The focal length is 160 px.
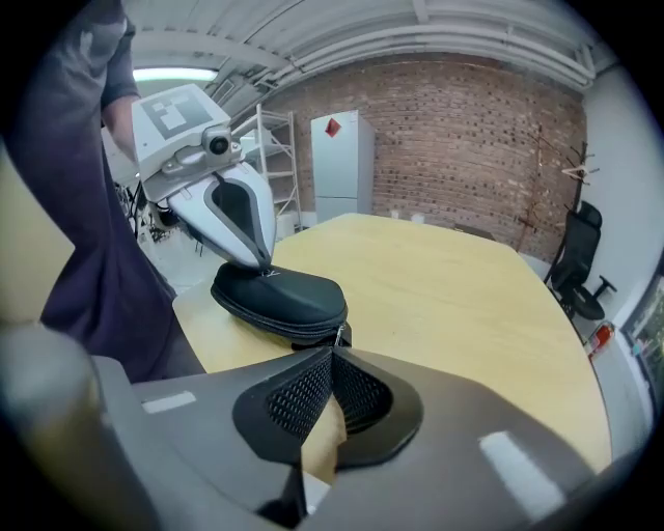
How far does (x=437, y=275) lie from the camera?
21.8cm

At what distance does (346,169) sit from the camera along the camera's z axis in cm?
134.3

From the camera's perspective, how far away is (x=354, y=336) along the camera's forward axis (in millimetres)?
139

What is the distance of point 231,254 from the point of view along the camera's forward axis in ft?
0.373

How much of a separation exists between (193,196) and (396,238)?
0.373m

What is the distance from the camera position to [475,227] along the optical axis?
136.9 cm

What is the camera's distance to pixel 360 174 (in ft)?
4.505

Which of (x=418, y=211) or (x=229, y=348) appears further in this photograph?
(x=418, y=211)

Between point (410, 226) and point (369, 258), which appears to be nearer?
point (369, 258)

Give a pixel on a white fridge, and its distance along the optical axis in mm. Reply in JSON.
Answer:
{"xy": [342, 167], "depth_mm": 1345}

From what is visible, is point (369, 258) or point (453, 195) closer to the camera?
point (369, 258)

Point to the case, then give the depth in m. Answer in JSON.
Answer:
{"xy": [281, 302], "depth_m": 0.117}

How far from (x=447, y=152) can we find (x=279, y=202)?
2.389 metres

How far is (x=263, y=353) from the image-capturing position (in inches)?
4.87

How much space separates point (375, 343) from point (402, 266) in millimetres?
155

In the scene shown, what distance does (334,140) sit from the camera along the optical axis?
48.56 inches

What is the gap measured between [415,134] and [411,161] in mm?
305

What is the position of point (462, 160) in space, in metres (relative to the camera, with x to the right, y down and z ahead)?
(1.354, -1.125, 1.142)

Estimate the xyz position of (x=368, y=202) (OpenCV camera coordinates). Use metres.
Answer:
(0.450, -0.793, 1.770)
